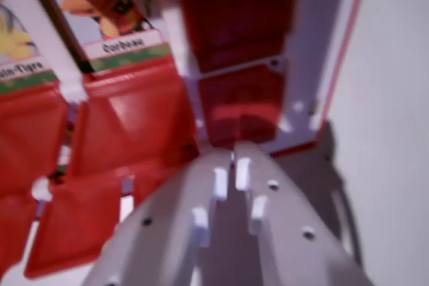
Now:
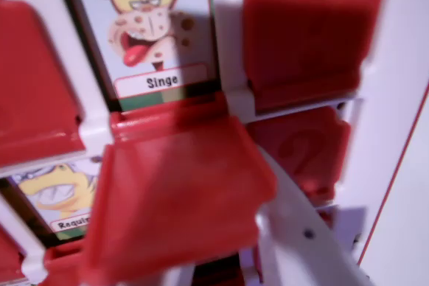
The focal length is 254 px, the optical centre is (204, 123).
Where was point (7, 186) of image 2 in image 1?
out of view
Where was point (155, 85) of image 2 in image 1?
moved
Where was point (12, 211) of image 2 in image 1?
out of view
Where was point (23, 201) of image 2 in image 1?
out of view
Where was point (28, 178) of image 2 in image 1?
out of view
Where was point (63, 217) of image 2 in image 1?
out of view
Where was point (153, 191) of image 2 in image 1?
on the gripper
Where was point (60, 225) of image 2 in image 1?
out of view
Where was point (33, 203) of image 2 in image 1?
out of view
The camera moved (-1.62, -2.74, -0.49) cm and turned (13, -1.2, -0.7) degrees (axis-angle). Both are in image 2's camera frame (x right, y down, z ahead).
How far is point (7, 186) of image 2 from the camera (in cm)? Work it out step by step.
Match in image 1: out of view, so can't triangulate
Estimated depth ≈ 6.5 cm
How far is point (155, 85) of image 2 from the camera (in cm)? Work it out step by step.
Match in image 1: it moved, so can't triangulate
Estimated depth ≈ 5.9 cm
